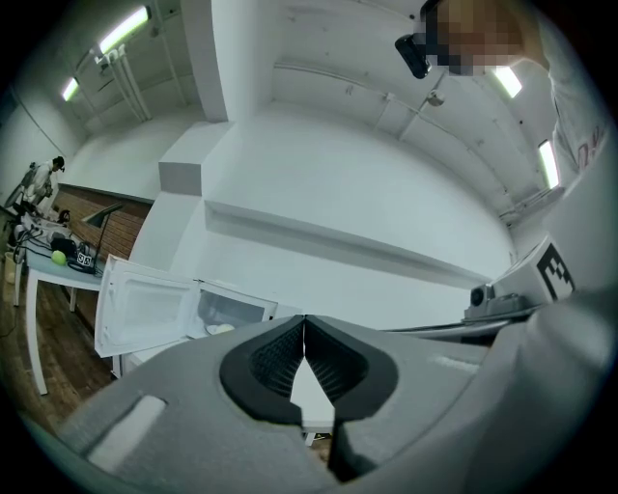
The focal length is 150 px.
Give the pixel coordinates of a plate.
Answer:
(221, 330)

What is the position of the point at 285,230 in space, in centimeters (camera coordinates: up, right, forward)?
(10.1, -15.9, 101.4)

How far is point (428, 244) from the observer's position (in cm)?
100.4

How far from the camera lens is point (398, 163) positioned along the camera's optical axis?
1298 millimetres

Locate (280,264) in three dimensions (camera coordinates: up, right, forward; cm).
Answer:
(-13.2, -17.8, 92.9)

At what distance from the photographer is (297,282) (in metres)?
0.909

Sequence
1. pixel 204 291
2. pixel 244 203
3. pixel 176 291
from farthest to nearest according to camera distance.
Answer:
pixel 244 203, pixel 204 291, pixel 176 291

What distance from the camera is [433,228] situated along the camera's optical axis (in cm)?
108.1

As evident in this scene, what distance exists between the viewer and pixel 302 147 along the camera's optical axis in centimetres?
112.0

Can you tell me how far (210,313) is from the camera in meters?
0.640

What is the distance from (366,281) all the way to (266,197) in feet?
2.909

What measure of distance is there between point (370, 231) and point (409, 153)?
1.445 metres

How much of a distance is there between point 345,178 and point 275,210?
1.990 feet

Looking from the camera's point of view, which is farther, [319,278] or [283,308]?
[319,278]

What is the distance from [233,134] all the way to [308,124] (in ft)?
2.597

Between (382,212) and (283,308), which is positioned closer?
(283,308)

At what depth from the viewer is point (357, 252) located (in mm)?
1040

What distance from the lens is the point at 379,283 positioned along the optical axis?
987mm
